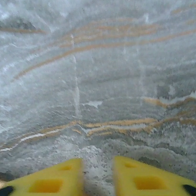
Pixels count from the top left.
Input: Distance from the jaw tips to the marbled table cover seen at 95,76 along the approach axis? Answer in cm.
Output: 3.3 cm.
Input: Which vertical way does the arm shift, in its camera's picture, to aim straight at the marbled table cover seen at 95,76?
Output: Up.
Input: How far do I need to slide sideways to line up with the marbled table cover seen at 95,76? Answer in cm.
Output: 0.1 cm left.
